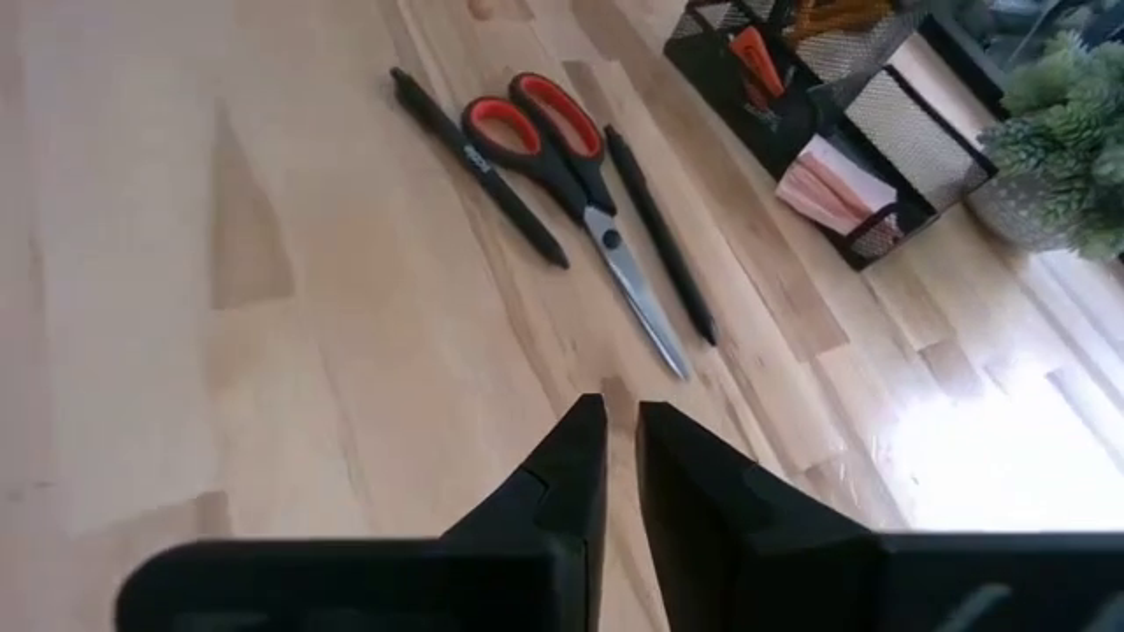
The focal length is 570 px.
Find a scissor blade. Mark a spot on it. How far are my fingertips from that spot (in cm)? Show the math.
Where the fingertips would meet: at (630, 417), depth ≈ 10.9 cm
Scissor blade: at (599, 220), depth ≈ 29.8 cm
Forward = object depth − fingertip depth = 29.8 − 10.9 = 18.9 cm
Right of the fingertips ≈ 0.2 cm
Down from the fingertips ≈ -7.0 cm
Straight-line distance = √(forward² + right² + down²) = √(18.9² + 0.2² + (-7.0)²) = 20.2 cm
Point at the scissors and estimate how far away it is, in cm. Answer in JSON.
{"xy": [552, 158], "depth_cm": 30.4}
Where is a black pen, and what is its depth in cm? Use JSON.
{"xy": [626, 164], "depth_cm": 32.4}
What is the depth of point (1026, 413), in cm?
33.8
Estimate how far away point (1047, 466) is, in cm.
32.2
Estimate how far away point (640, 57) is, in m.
0.39
